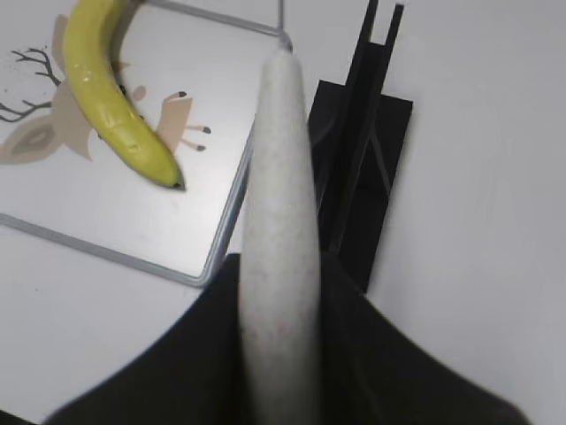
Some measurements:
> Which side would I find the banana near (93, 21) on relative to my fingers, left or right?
left
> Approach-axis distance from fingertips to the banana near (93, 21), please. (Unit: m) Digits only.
0.283
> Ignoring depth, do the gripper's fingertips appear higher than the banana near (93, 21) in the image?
no
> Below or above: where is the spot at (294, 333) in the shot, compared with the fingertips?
below
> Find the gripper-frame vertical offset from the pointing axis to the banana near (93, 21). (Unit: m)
up by 0.056
